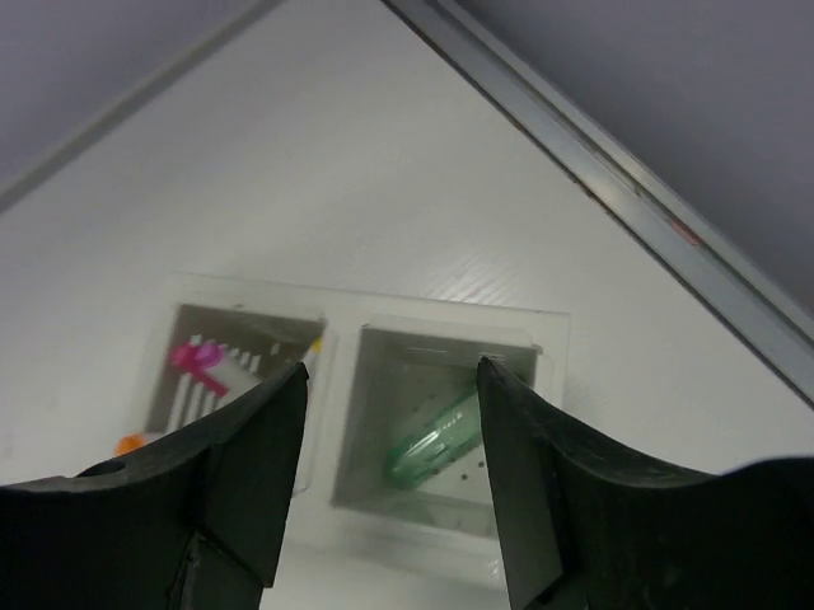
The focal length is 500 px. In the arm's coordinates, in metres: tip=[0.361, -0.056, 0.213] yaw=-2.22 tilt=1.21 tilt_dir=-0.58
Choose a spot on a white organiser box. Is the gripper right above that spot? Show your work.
White organiser box: pixel (400, 356)
Spot straight below the gripper: (456, 432)
Error right in the image ≈ -0.016 m
Error up in the image ≈ 0.026 m
Image right, in the arm's axes = (cos(yaw), sin(yaw)) = (cos(-2.22), sin(-2.22)) = (-0.605, -0.797)
Image up, in the arm's axes = (-sin(yaw), cos(yaw)) = (0.797, -0.605)
Move = error right × image right + error up × image up = -0.016 × (-0.605, -0.797) + 0.026 × (0.797, -0.605) = (0.030, -0.003) m
Goal = tip + move = (0.361, -0.056) + (0.030, -0.003) = (0.391, -0.059) m
Length of the move = √(0.030² + (-0.003)²) = 0.030 m
Lined up (within 0.02 m)? 0.030 ≥ 0.02, so no
